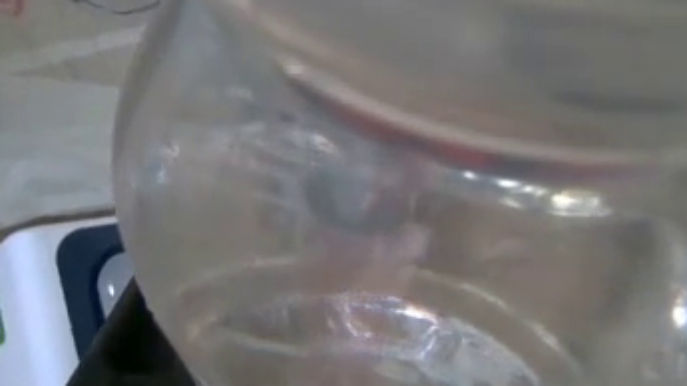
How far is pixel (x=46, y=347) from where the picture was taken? About 8.1 in.
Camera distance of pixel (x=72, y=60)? About 12.1 in.
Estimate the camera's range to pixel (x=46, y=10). About 12.1 in.
